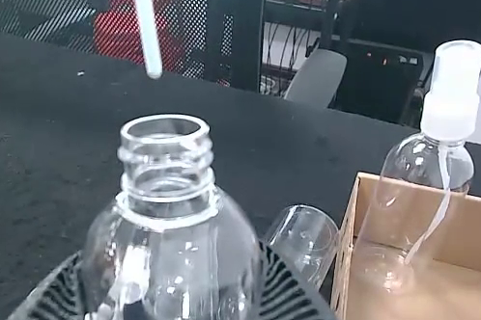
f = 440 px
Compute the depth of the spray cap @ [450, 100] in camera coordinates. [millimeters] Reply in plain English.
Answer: The camera is separated from the spray cap @ [450, 100] by 202 millimeters.
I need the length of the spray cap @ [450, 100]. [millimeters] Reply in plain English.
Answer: The longest side of the spray cap @ [450, 100] is approximately 49 millimeters.
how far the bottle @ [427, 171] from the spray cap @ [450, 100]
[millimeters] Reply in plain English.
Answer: The real-world distance between the bottle @ [427, 171] and the spray cap @ [450, 100] is approximately 50 millimeters.
